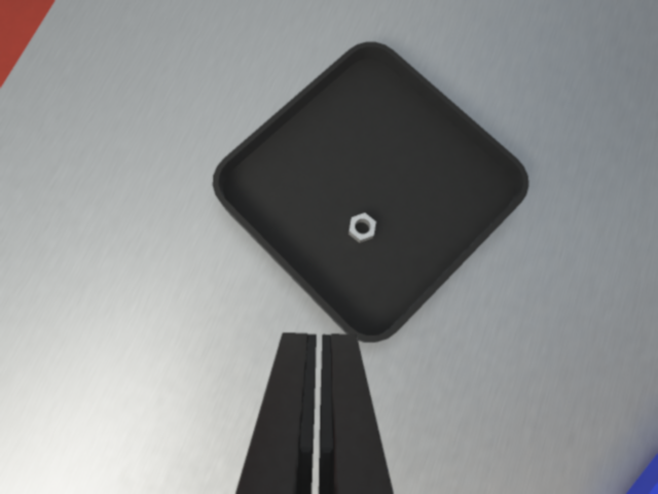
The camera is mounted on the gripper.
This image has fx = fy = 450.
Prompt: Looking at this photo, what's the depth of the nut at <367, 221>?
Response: Around 298 millimeters.

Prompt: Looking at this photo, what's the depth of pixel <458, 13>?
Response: Around 344 millimeters.

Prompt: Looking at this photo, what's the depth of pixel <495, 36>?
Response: Around 340 millimeters.

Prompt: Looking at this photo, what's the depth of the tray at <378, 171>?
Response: Around 312 millimeters.

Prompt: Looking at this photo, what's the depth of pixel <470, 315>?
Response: Around 294 millimeters.

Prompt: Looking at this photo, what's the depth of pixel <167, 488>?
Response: Around 269 millimeters.

